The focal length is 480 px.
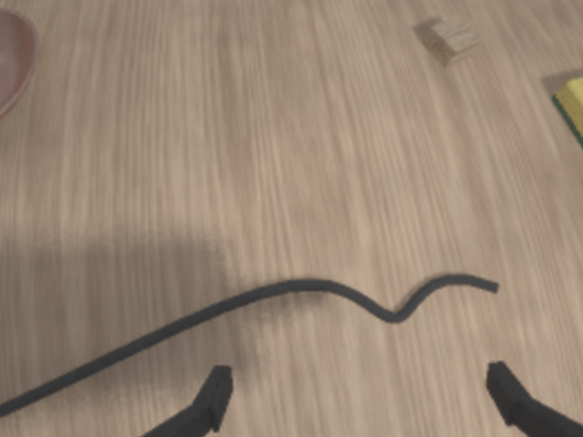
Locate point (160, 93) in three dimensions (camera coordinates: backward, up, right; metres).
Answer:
(-0.289, 0.079, -0.083)

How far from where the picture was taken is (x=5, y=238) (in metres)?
0.239

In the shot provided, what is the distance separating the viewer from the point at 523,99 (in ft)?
1.125

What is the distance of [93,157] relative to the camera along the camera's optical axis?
266mm

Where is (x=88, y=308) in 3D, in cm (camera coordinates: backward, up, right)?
(-23.4, -4.6, -10.7)

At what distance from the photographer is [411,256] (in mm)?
275

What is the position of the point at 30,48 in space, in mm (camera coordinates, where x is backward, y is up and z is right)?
(-265, 109, -169)

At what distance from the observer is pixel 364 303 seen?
25.3cm

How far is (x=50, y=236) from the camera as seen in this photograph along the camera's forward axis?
0.801 feet

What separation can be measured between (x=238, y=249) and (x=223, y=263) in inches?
0.45

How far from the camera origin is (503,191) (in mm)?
304

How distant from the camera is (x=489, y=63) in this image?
1.152 ft

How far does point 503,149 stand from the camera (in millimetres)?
319
